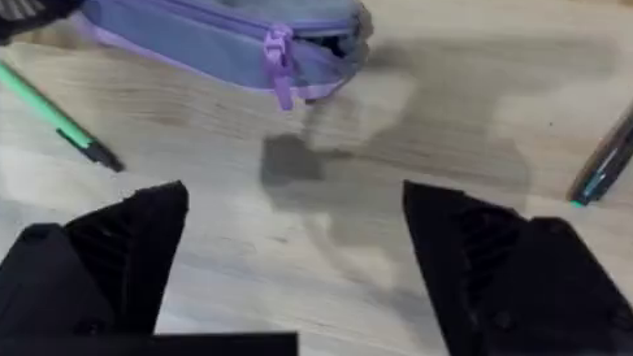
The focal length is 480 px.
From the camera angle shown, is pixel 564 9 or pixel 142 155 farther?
pixel 142 155

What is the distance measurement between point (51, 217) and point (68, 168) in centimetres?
4.9

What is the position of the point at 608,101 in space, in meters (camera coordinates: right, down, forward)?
(0.200, -0.052, 0.335)

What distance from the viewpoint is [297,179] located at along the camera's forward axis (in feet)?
1.22

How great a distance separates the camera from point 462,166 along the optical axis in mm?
354

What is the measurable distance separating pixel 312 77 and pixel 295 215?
0.13 metres

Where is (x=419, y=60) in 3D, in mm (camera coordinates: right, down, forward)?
(74, -85, 345)

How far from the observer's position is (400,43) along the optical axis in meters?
0.34

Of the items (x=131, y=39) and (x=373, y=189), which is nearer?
(x=131, y=39)

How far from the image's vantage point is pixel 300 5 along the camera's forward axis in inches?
10.98

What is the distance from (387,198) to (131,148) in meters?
0.21

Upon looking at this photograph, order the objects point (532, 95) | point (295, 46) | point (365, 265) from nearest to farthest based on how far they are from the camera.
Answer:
point (295, 46) < point (532, 95) < point (365, 265)

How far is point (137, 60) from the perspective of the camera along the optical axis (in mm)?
371

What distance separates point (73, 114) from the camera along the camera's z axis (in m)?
0.39

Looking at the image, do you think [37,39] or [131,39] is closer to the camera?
[131,39]

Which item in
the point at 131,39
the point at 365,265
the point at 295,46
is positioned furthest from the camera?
the point at 365,265

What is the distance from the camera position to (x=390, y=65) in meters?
0.35

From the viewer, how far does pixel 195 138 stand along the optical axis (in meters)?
0.38

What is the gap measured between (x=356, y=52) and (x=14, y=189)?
31.8 centimetres

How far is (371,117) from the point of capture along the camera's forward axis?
1.167 feet

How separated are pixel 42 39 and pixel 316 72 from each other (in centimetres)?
25.3

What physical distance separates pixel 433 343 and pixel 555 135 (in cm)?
18.0

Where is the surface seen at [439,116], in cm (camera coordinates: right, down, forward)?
(8.9, -4.5, 35.0)
